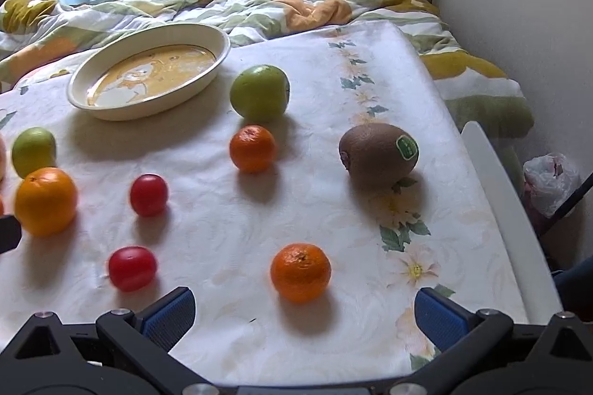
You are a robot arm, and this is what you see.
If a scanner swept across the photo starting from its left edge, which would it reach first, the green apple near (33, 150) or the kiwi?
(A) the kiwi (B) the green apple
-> (B) the green apple
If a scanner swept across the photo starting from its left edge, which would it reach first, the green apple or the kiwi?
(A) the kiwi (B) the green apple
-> (B) the green apple
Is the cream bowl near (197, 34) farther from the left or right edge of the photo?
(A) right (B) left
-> (A) right
